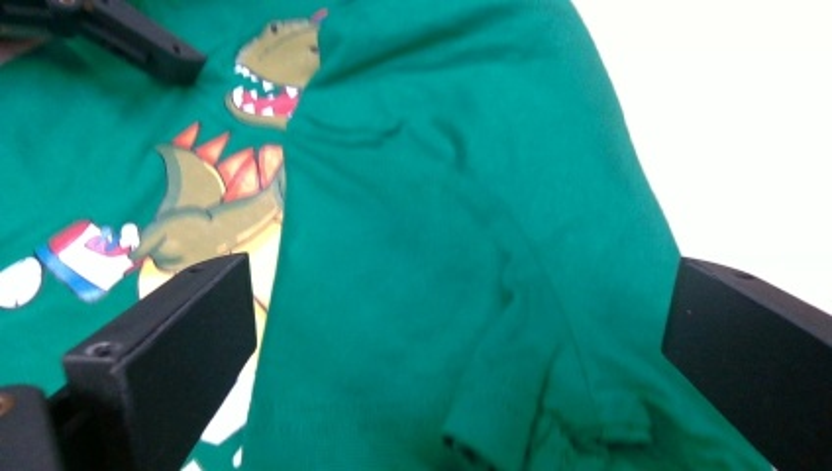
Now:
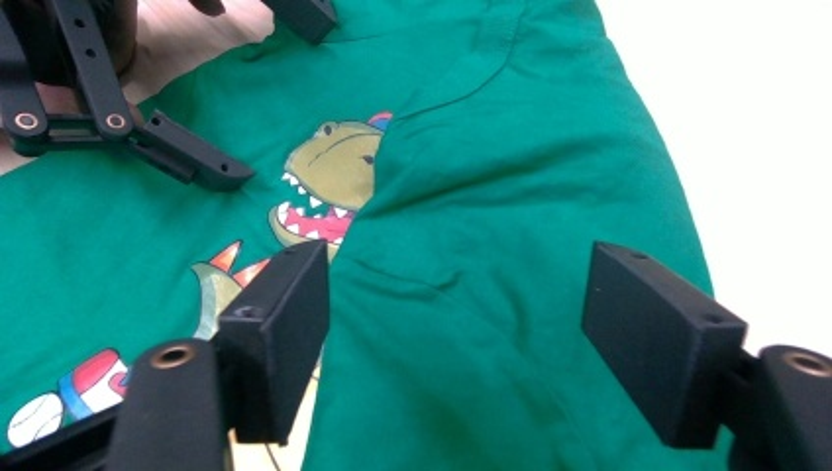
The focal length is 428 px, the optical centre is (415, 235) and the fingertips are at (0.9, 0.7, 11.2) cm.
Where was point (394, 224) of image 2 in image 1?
[340, 90]
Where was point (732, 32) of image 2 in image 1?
out of view
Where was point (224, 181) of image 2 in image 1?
[178, 66]
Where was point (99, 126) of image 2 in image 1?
[49, 2]
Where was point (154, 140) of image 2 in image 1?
[104, 18]
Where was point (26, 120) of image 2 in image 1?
out of view
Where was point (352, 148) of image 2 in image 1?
[297, 42]
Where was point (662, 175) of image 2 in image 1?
[574, 33]
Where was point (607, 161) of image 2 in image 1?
[524, 23]
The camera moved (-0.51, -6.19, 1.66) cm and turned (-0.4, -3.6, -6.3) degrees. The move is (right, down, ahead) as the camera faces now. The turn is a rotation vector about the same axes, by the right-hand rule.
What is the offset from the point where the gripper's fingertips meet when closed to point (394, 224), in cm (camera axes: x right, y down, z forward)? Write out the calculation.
Same point in image 1: (340, 90)
Lens distortion: small
Without the rotation = (340, 90) rotated by (0.4, 3.6, 6.3) degrees = (384, 82)
Disparity in y = 82 - 224 = -142 px
Pixels from centre = 82 - 235 = -153 px
Depth = (focal length * move down - pixels from centre * move ahead) / disparity = (428 * (-6.19) - (-153) * 1.66) / (-142) = (-2649.32 - (-253.98)) / (-142) = -2395.34 / (-142) = 16.9 cm
Right of the camera = (x - centre x) * depth / focal length = (394 - 415) * 16.9 / 428 = -0.8 cm
Down from the camera = (y - centre y) * depth / focal length = (224 - 235) * 16.9 / 428 = -0.4 cm
From the fingertips = (right, down, depth) - fingertips = (-0.8, -0.4, 16.9) - (0.9, 0.7, 11.2) = (-1.7, -1.1, 5.7) cm
Between the fingers? no
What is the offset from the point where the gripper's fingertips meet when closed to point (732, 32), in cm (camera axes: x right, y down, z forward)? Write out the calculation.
Same point in image 1: out of view, so can't triangulate
Estimated depth: about 21.8 cm
Right of the camera: about 16.3 cm
Down from the camera: about -10.5 cm
From the fingertips = (right, down, depth) - fingertips = (16.3, -10.5, 21.8) - (0.9, 0.7, 11.2) = (15.4, -11.2, 10.6) cm
Between the fingers? no
